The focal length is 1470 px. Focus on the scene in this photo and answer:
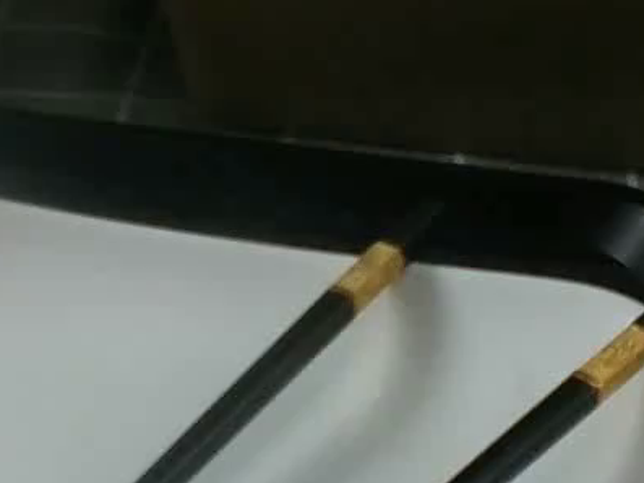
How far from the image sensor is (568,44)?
0.379 meters

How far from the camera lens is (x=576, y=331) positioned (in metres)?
0.325

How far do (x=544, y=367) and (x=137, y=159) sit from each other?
0.127m

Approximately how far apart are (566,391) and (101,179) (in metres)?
0.144

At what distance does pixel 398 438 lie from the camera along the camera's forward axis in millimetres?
306

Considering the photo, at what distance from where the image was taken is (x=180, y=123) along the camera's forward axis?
41.7 cm

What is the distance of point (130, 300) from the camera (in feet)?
1.085

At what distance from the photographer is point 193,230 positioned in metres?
0.373

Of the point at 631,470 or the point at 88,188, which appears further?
the point at 88,188

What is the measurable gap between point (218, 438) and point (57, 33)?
0.196 metres

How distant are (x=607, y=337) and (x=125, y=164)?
137 mm

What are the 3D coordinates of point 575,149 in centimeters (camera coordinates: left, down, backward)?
(-6.9, -2.5, -40.8)

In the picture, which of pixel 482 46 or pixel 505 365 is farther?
pixel 482 46

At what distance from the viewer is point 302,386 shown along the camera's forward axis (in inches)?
12.44

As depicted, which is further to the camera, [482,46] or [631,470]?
[482,46]

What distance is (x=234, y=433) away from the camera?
0.994 ft

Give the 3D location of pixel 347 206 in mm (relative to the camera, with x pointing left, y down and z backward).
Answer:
(-7, -9, -380)

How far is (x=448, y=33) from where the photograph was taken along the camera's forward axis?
1.249ft

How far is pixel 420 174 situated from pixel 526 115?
0.039 meters

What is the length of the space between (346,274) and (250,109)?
96mm

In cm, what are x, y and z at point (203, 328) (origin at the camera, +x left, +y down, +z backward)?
(2.6, 1.9, -32.6)
